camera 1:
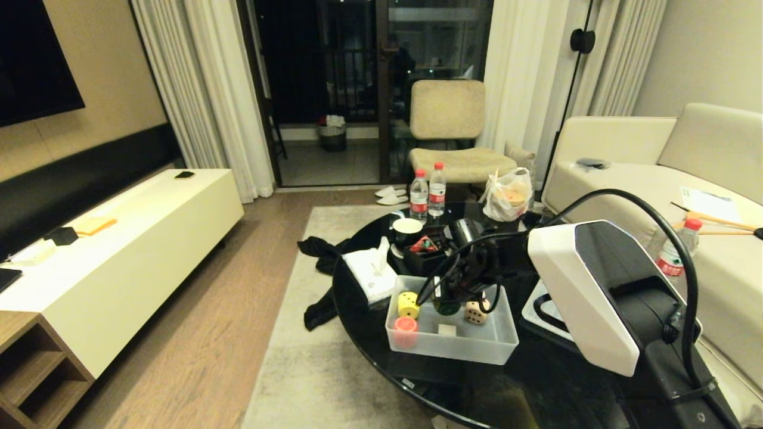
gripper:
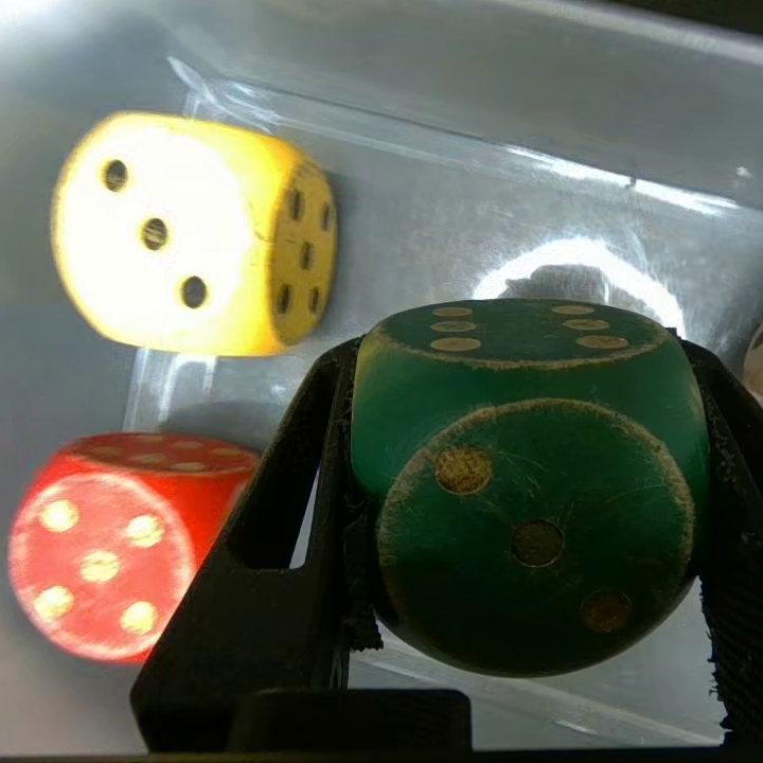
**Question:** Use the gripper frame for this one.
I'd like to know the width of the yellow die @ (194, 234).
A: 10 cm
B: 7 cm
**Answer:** B

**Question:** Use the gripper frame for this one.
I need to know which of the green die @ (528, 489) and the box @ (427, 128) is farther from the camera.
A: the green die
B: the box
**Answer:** B

